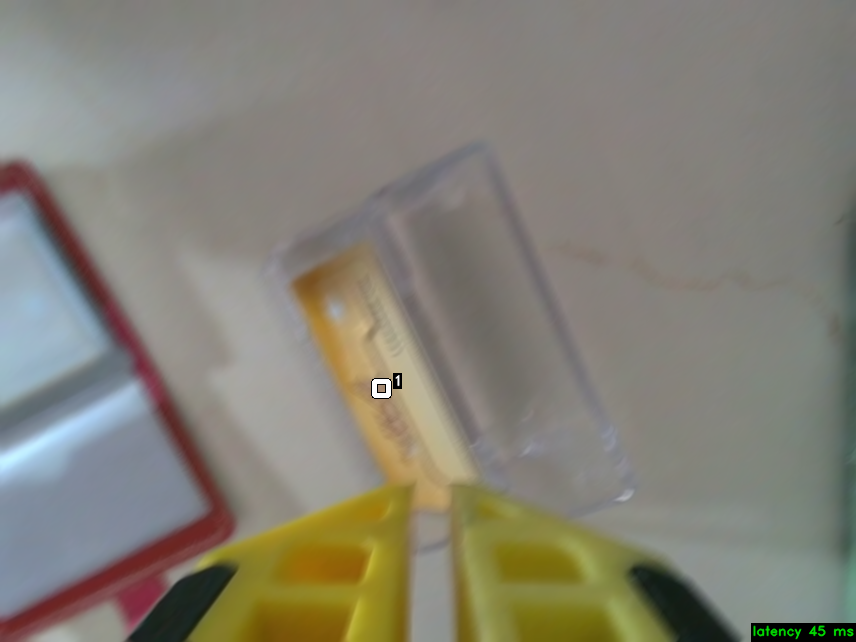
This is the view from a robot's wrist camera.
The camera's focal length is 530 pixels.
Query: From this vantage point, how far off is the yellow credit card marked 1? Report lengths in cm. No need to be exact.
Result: 17
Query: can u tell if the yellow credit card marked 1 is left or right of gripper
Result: left
